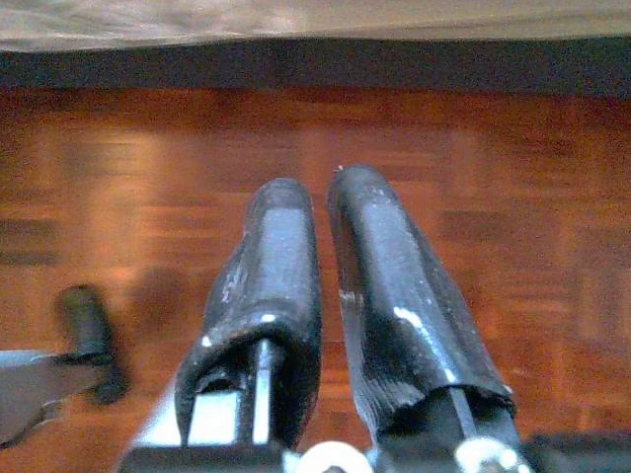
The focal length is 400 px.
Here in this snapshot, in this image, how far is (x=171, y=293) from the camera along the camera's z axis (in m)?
0.660

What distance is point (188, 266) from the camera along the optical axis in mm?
655

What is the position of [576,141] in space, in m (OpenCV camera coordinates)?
(0.538, -0.196, 0.815)

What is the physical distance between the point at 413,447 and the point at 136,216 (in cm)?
67.5

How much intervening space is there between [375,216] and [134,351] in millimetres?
710

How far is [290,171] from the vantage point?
25.81 inches

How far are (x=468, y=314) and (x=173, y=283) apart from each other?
651mm

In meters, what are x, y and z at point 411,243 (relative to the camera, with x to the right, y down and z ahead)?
(0.016, 0.001, 0.065)

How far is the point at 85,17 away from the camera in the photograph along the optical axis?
14.65 inches

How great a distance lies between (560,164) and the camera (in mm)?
811

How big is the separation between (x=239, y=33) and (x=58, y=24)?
6.94 inches

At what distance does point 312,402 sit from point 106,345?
0.683 m

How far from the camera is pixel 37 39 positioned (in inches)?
16.54

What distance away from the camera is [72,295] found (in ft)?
2.129

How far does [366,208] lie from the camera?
0.071m

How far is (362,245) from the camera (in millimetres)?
67

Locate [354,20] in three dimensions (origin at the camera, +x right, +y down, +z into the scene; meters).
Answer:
(0.039, -0.216, 0.392)
